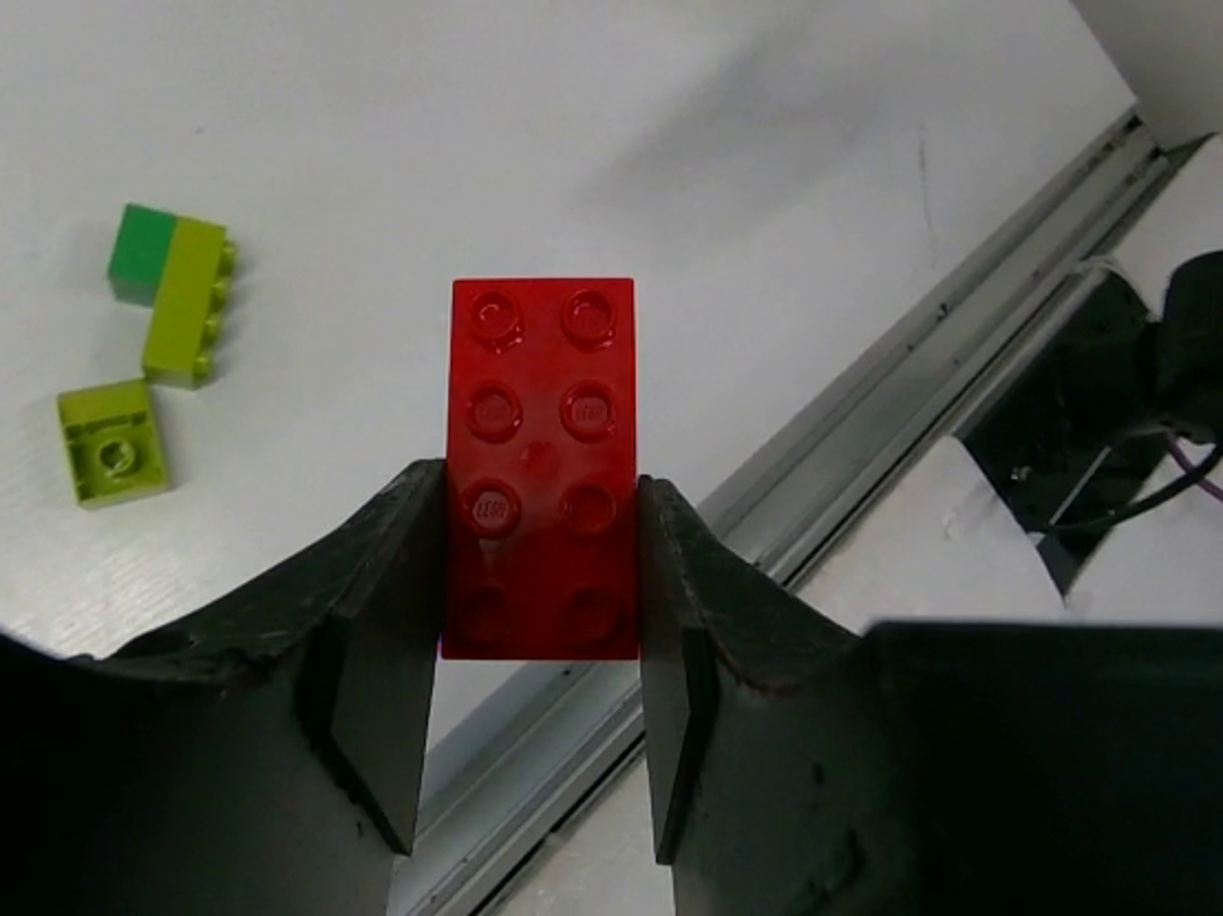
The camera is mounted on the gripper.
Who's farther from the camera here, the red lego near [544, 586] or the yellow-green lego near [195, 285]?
The yellow-green lego.

